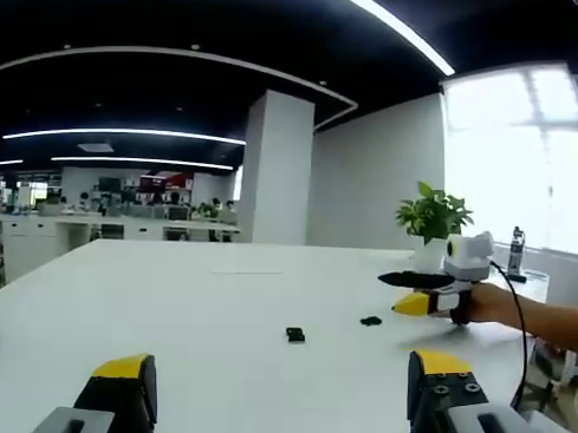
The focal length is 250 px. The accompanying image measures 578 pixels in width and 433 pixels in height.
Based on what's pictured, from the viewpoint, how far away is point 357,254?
3.605 feet

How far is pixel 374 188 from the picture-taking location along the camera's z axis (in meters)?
3.182

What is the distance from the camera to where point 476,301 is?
286 millimetres

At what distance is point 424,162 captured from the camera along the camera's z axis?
2.489 meters

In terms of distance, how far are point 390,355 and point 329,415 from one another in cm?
12.7

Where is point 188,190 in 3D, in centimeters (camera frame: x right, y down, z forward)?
(-222.1, -61.0, 525.8)

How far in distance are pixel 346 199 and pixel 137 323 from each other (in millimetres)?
3581

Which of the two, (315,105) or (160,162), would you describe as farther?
(160,162)

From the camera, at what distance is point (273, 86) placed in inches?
126.69

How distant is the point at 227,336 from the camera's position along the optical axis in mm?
259

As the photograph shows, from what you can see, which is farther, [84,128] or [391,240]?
[84,128]

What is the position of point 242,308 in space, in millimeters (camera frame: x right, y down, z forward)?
(-69, 138, 355)

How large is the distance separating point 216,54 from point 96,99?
8.240ft

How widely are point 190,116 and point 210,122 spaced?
15.75 inches

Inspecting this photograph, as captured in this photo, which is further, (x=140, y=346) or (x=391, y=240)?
(x=391, y=240)

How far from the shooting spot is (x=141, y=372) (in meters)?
0.074

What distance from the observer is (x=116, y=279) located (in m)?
0.398

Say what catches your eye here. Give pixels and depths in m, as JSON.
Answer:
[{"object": "tabletop", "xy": [240, 299], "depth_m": 0.397}]
